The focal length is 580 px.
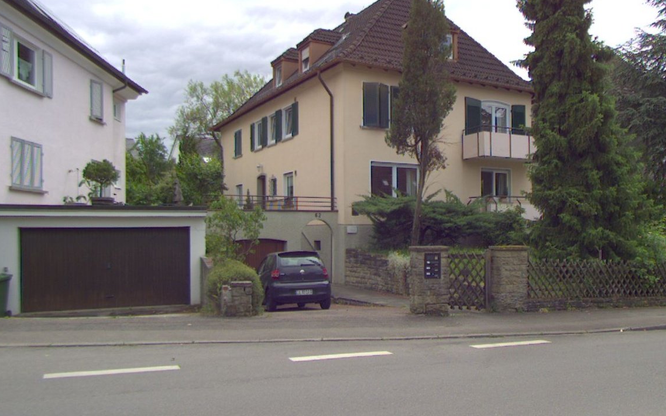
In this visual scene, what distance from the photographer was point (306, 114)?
76.9 ft

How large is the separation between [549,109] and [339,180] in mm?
8267

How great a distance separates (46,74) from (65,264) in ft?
21.3

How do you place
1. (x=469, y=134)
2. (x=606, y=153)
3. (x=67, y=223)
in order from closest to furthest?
1. (x=606, y=153)
2. (x=67, y=223)
3. (x=469, y=134)

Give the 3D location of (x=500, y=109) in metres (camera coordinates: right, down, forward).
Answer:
(7.38, -4.16, 25.11)

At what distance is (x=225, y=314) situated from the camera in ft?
34.6

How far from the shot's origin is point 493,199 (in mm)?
22040

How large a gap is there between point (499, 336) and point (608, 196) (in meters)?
6.88

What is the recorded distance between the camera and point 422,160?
18184 millimetres

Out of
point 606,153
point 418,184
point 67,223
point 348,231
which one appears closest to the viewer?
point 606,153

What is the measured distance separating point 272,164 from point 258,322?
1711cm

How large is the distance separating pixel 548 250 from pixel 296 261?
6.41m

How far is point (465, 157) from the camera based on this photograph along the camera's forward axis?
77.3 ft

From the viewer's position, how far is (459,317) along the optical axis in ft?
35.8

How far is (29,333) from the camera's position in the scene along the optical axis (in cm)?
892

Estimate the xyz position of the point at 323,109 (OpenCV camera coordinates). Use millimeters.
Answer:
(-329, -3571, 22026)

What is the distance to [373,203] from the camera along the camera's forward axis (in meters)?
17.8

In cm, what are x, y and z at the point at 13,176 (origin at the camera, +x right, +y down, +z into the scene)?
(-889, -81, 1661)

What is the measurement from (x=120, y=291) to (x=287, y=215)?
253 inches

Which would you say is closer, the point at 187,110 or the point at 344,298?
the point at 344,298

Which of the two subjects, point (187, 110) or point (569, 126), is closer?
point (569, 126)

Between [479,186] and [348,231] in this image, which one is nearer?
[348,231]

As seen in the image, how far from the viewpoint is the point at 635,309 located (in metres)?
11.9
